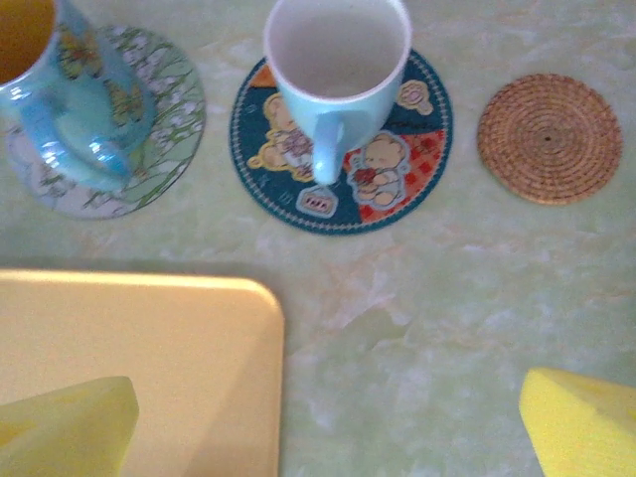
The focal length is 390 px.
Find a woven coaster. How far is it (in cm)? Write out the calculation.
Location: (549, 139)
Edges: (491, 101), (610, 176)
Apparent size = sqrt((610 - 491)^2 + (176 - 101)^2) = 141 px
Real size ≈ 10.6 cm
Distance from the camera = focal length * real size / apparent size = 390 * 10.6 / 141 = 29.3 cm
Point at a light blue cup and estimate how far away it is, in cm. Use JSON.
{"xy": [336, 54], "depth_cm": 27.7}
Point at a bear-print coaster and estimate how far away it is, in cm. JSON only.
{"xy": [388, 176], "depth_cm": 30.7}
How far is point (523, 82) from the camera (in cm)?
30.9
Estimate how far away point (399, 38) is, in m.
0.220
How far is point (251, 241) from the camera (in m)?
0.309
